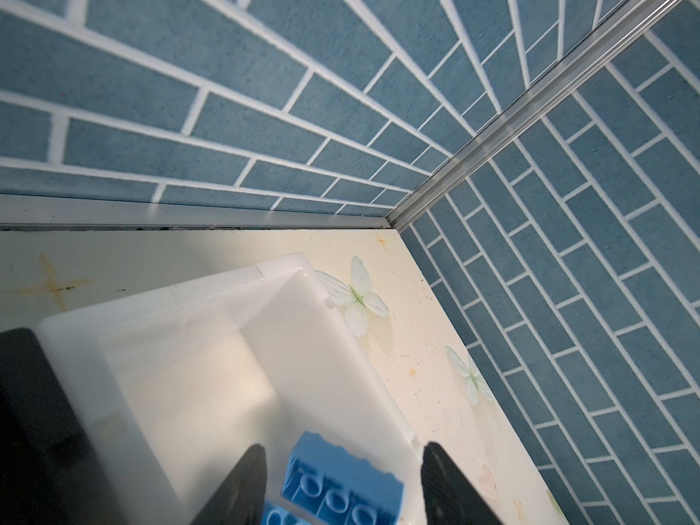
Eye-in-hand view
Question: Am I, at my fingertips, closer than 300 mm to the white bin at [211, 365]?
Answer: yes

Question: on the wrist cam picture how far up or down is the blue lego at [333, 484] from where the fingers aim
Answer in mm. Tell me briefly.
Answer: Estimate: 62 mm down.

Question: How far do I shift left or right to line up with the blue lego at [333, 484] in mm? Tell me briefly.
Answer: Roughly 5 mm left.

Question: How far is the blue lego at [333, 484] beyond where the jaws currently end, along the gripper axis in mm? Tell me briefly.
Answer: About 25 mm along the axis.

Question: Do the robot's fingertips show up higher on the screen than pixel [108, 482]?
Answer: Yes.

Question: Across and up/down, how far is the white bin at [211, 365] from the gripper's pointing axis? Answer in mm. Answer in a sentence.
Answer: It's 84 mm left and 42 mm down.

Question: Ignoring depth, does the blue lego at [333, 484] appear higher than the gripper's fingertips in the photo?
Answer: No.

